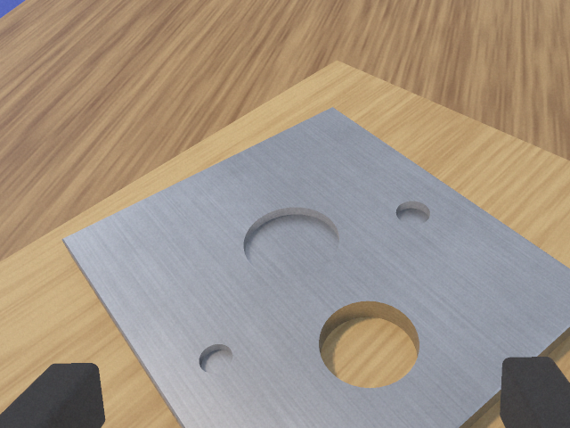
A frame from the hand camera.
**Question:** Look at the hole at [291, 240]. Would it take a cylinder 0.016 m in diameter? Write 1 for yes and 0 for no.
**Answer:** 1

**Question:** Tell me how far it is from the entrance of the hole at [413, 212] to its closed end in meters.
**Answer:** 0.004 m

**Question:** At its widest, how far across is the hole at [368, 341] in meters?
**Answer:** 0.028 m

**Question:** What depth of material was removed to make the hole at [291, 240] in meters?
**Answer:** 0.004 m

